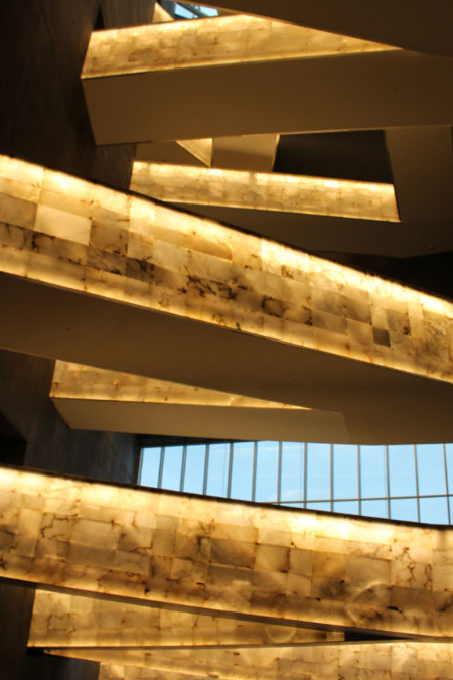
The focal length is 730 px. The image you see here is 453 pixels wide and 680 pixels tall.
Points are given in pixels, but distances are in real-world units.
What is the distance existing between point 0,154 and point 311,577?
7.38 meters

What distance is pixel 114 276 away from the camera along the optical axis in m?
9.73

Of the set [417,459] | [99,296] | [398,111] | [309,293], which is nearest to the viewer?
[99,296]

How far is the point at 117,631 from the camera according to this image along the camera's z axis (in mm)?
13987

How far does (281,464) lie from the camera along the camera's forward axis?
2773 centimetres

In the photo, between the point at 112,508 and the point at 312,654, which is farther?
the point at 312,654

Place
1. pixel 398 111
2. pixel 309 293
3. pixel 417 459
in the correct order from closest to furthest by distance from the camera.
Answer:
1. pixel 309 293
2. pixel 398 111
3. pixel 417 459

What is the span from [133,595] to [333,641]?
11.8 ft

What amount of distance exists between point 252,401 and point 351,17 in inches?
290

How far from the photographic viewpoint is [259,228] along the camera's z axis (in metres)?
20.1

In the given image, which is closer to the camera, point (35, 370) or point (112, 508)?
point (112, 508)

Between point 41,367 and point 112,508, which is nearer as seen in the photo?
point 112,508

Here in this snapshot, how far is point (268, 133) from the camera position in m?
15.8

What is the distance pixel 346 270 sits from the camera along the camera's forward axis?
37.9 feet

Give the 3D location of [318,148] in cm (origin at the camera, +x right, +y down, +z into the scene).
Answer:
(298, -618, 2357)

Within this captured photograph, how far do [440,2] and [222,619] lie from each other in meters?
10.9

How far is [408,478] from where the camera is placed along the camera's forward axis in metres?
26.2

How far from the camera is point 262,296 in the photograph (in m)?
10.7

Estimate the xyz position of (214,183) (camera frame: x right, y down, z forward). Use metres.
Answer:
(-0.31, -4.17, 19.56)

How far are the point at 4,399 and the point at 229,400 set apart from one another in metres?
4.48

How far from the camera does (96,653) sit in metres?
16.3

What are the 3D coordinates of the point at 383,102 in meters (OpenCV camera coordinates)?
(3.00, -4.56, 13.95)

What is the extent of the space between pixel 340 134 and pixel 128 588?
16.6 m
